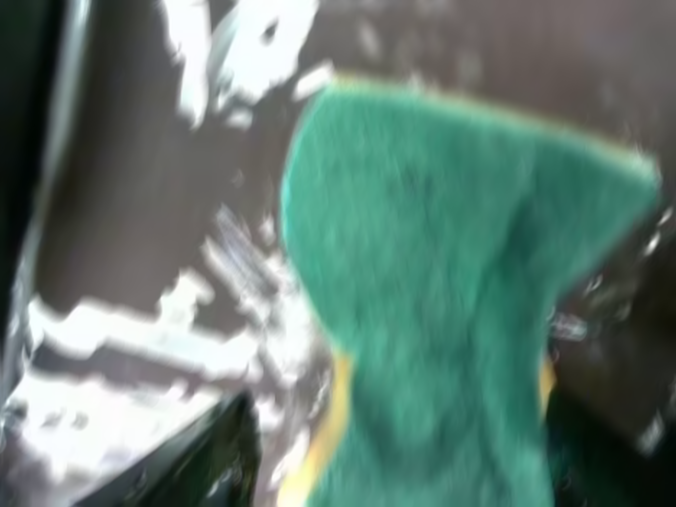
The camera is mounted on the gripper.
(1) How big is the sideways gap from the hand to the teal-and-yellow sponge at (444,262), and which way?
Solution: right 0.9 centimeters
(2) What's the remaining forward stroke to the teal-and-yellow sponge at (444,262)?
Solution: about 0.9 centimeters
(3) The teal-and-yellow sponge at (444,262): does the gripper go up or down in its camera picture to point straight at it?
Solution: up
